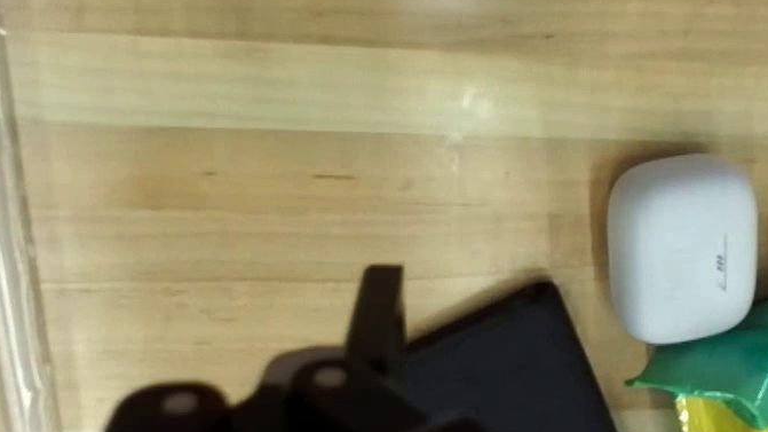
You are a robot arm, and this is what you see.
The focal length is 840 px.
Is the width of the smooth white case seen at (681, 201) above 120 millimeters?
Nope
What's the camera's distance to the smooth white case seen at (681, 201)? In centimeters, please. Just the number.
25.8
